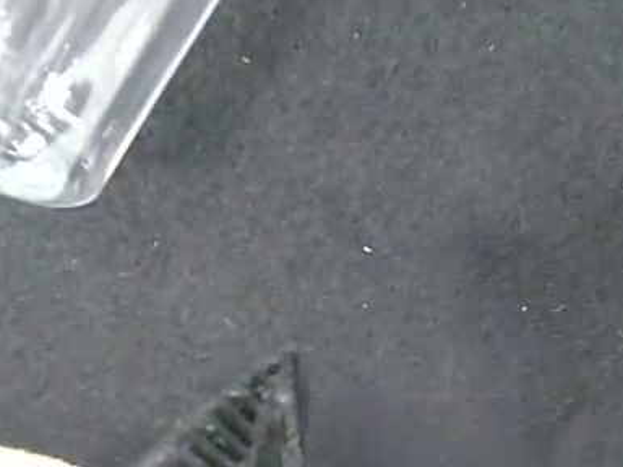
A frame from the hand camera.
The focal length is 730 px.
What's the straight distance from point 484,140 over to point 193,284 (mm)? 75
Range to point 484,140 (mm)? 167
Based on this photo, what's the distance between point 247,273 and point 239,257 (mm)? 4
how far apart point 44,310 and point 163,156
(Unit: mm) 46
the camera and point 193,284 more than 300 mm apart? no
